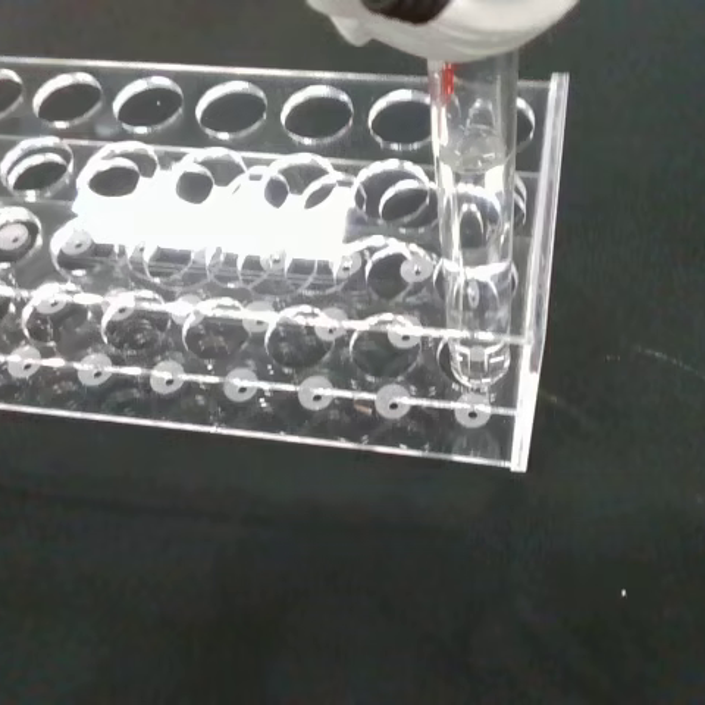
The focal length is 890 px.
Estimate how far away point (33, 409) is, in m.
0.280
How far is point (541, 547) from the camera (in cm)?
24.5
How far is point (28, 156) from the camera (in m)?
0.255
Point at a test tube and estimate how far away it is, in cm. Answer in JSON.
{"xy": [472, 94], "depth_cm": 17.6}
